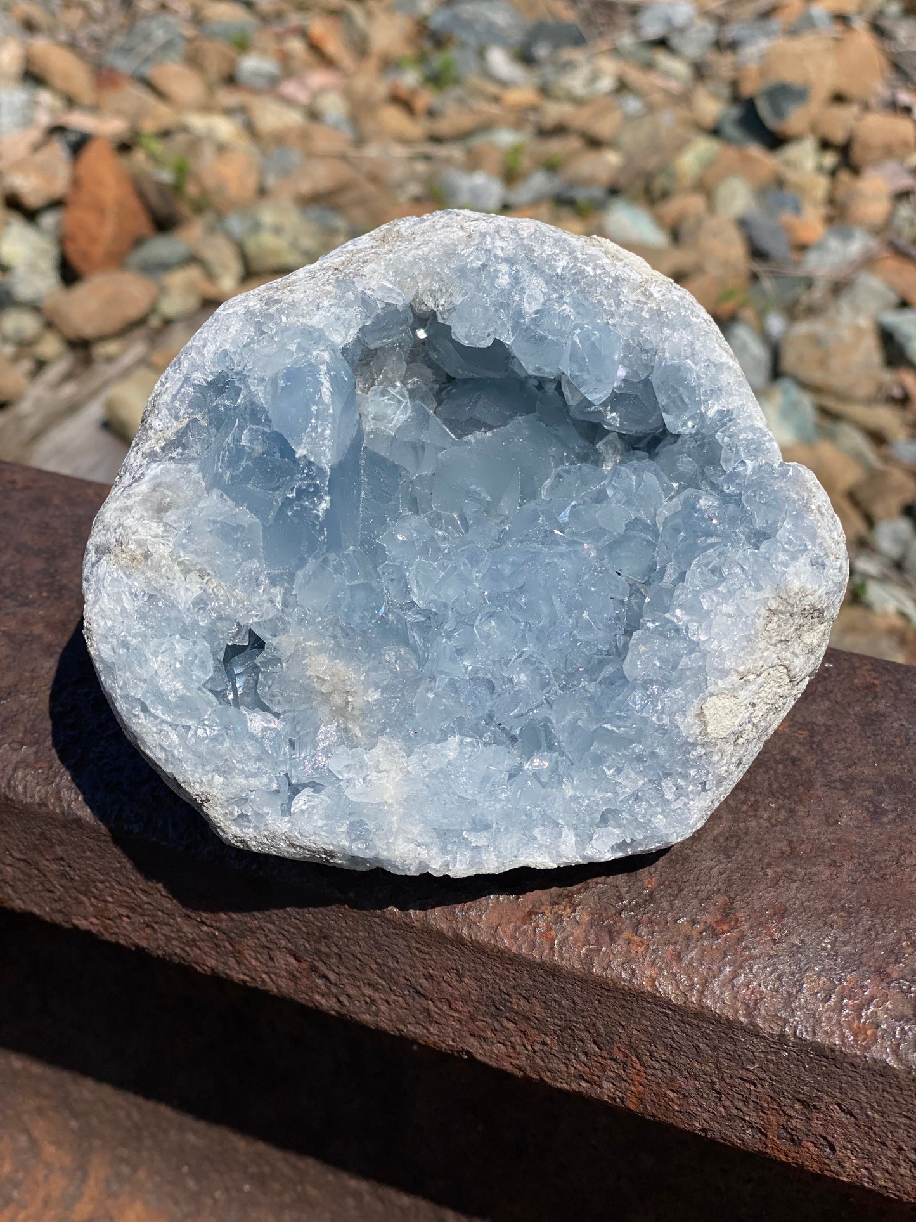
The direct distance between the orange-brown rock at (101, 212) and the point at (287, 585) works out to 39 centimetres.
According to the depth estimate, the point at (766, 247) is 65 centimetres from the camera.
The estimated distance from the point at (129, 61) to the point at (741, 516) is 52 centimetres.
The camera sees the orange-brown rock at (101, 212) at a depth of 62 centimetres.
